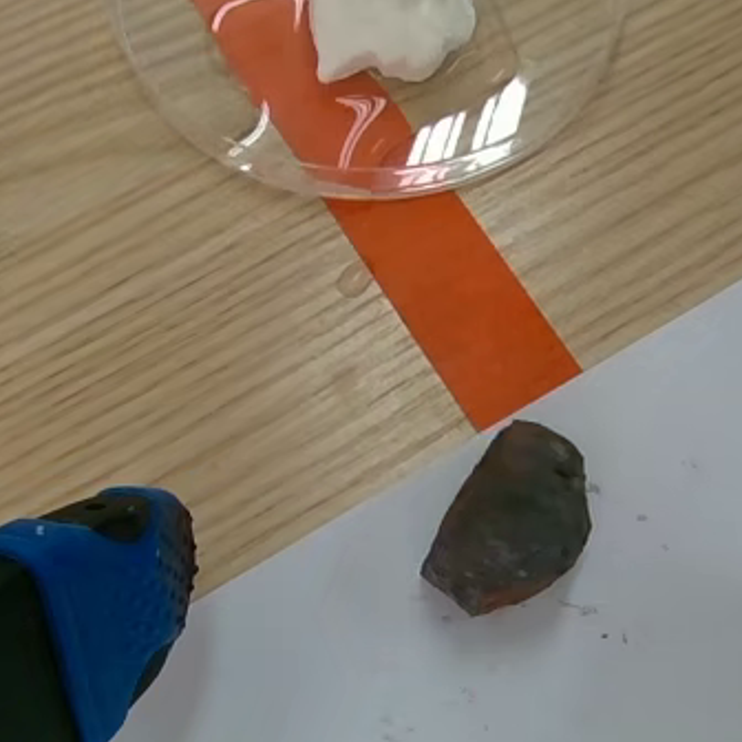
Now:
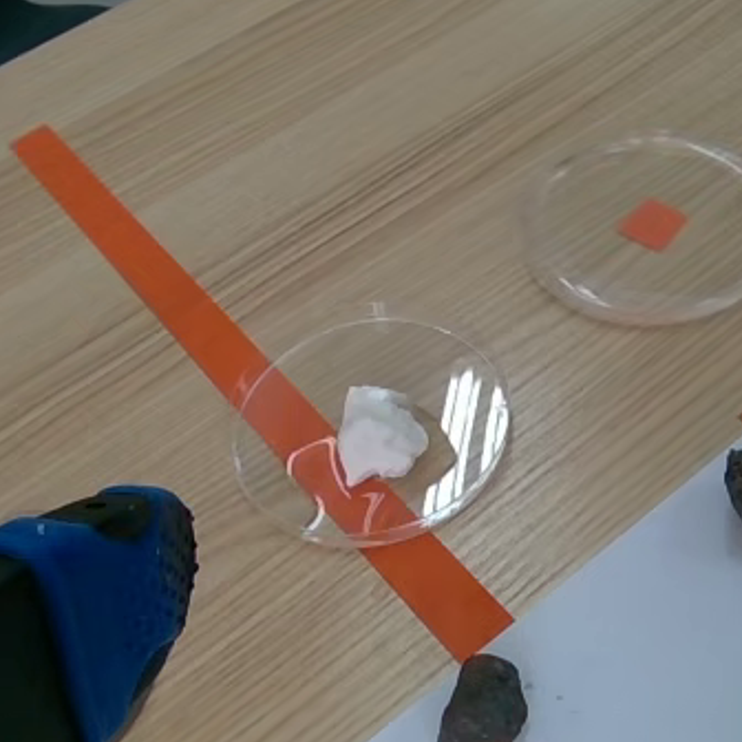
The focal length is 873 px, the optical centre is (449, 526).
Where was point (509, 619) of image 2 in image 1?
[571, 368]
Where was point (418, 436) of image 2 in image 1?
[459, 8]
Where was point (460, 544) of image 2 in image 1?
[503, 222]
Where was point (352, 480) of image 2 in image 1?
[328, 71]
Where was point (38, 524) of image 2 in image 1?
on the gripper
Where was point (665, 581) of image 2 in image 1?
out of view
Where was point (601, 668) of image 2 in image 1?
[718, 478]
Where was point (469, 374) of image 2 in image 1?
out of view
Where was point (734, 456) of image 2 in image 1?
out of view
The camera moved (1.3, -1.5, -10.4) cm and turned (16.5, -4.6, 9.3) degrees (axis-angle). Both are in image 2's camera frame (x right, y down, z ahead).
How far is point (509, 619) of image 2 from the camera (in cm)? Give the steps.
Match in image 1: (571, 368)
Lens distortion: small
Corrected for the turn = (571, 368) rotated by (-16.5, 4.6, -9.3) degrees = (635, 597)
Parallax in x = 635 - 509 = 126 px
Pixels from centre = 635 - 449 = 186 px
Depth = (focal length · move right - pixels from centre · move ahead) / parallax = (873 · 1.3 - 186 · (-10.4)) / 126 = (1134.9 - (-1934.4)) / 126 = 3069.3 / 126 = 24.4 cm
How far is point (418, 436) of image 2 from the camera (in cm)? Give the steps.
Match in image 1: (459, 8)
Lens distortion: small
Corrected for the turn = (459, 8) rotated by (-16.5, 4.6, -9.3) degrees = (469, 303)
Parallax in y = 303 - 436 = -133 px
Pixels from centre = 303 - 526 = -223 px
Depth = (focal length · move down - pixels from centre · move ahead) / parallax = (873 · (-1.5) - (-223) · (-10.4)) / (-133) = (-1309.5 - 2319.2) / (-133) = -3628.7 / (-133) = 27.3 cm
